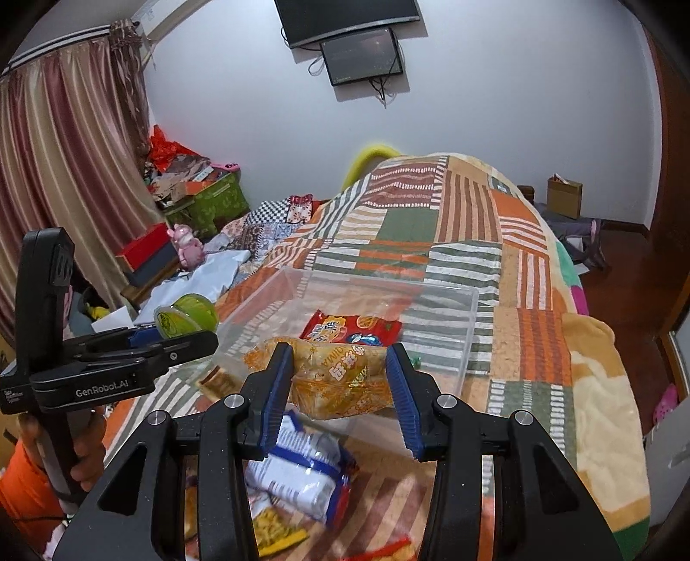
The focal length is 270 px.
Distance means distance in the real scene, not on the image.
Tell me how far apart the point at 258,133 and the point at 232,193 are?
46.0 centimetres

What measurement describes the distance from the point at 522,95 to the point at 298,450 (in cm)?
171.6

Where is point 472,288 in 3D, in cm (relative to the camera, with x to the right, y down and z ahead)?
(20.3, 0.2, 36.7)

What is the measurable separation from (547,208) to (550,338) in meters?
1.292

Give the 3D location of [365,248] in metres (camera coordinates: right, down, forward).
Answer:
(0.051, -0.069, 0.476)

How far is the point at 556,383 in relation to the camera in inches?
7.60

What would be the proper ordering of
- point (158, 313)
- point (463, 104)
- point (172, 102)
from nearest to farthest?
point (158, 313), point (463, 104), point (172, 102)

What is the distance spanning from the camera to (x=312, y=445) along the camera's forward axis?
182 millimetres

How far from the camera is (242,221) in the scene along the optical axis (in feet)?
3.881

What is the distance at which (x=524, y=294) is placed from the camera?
33.9cm

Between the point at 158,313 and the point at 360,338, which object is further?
the point at 360,338

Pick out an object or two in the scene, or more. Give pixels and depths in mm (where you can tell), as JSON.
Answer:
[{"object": "wooden floor", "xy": [621, 276]}, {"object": "cup", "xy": [186, 319], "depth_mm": 179}, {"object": "red snack packet", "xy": [349, 330], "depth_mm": 303}, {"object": "orange puffed-snack bag", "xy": [341, 380], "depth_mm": 125}, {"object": "blue-and-white packet", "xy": [302, 475], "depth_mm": 163}]

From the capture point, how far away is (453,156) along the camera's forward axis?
0.624 metres

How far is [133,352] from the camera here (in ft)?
0.384

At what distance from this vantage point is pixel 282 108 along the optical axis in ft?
4.467

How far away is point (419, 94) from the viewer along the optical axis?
1119 millimetres

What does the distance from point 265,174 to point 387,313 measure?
66.11 inches

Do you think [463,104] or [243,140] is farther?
[243,140]
